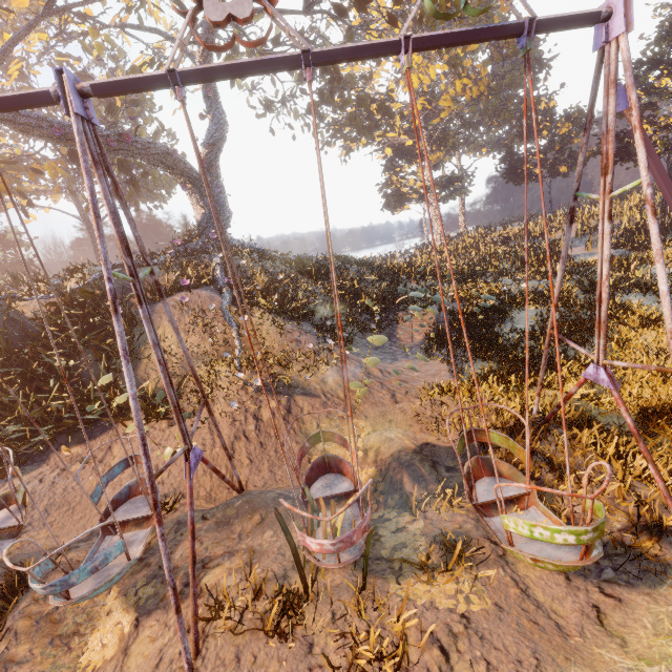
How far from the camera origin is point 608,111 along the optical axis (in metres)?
4.06

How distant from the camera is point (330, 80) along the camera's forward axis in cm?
2212

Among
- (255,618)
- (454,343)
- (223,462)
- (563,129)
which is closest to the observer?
(255,618)

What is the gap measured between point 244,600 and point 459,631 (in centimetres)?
253

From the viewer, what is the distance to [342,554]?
4.41m

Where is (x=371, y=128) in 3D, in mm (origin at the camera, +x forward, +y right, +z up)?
(32500, 3402, 20059)

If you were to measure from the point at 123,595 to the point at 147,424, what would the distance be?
5.16 meters

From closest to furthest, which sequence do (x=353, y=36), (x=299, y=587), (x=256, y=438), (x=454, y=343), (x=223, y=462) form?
1. (x=299, y=587)
2. (x=223, y=462)
3. (x=256, y=438)
4. (x=454, y=343)
5. (x=353, y=36)

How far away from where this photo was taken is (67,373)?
32.3ft

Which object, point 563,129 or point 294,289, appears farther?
point 563,129

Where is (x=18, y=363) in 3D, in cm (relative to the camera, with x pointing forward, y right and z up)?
(1027, -971, -85)

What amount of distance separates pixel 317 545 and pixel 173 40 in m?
23.3

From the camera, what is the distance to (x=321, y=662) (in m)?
3.44

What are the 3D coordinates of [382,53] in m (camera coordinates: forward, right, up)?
(3.66, 0.51, 3.08)

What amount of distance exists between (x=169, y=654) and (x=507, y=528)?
420 centimetres

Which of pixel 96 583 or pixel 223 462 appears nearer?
pixel 96 583

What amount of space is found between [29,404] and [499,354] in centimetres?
1401

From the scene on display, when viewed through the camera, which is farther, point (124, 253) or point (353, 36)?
point (353, 36)

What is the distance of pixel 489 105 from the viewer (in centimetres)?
3356

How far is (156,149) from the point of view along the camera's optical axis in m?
15.6

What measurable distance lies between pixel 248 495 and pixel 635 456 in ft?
21.3

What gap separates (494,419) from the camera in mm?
6816

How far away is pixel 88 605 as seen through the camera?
4.95 m
